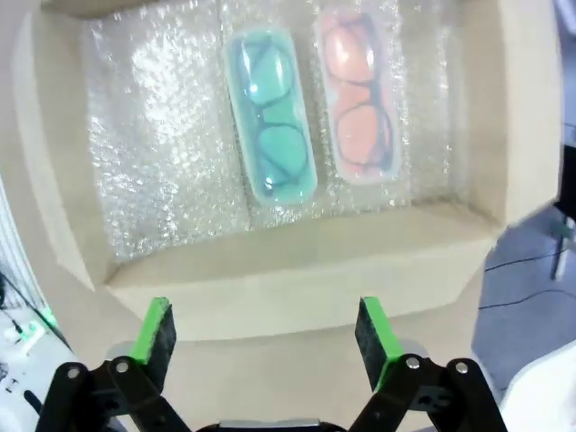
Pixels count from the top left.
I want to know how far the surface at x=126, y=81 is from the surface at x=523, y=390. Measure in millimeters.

Roughly 820 millimeters

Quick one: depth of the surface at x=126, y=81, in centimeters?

Roughly 27.1 centimeters

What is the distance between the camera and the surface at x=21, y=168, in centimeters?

Roughly 30.8 centimeters

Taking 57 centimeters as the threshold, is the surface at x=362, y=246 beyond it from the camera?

No

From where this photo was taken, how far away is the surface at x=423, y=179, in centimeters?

Roughly 31.1 centimeters

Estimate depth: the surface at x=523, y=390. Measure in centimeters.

Roughly 47.9 centimeters

